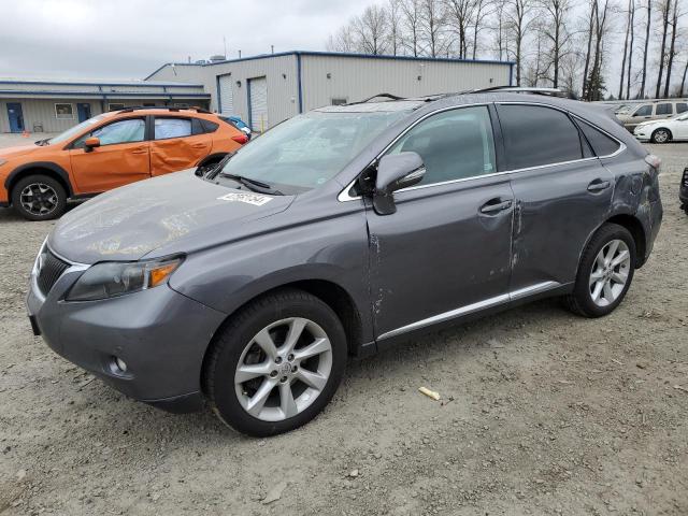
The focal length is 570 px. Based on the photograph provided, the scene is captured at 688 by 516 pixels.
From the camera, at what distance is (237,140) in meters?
9.50

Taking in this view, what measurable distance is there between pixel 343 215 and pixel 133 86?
149 feet

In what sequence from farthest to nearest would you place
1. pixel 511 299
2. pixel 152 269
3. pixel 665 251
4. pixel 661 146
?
pixel 661 146 → pixel 665 251 → pixel 511 299 → pixel 152 269

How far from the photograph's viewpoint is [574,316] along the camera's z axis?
4.35 meters

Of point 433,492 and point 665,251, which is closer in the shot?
point 433,492

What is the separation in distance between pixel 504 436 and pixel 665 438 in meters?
0.80

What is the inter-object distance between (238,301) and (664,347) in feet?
9.67

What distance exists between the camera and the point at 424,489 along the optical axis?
8.18ft

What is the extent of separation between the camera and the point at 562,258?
385cm

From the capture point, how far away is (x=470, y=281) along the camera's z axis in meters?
3.38

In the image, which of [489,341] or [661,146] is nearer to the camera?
[489,341]

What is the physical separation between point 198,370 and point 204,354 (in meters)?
0.08

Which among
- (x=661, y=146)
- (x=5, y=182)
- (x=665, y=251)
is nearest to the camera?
(x=665, y=251)

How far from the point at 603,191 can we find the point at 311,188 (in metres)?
2.20

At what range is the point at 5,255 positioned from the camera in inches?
245

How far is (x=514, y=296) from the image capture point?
144 inches

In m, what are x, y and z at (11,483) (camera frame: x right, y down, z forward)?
(-1.50, 1.01, 2.56)

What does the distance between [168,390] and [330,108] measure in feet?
7.90

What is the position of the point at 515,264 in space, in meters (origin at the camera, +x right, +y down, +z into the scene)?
(1.08, 0.04, 3.58)

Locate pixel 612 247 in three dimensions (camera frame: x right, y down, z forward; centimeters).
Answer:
(196, -7, 416)

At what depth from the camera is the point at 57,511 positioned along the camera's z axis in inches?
94.4

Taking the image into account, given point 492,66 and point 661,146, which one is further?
point 492,66

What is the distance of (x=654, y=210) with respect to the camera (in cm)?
438
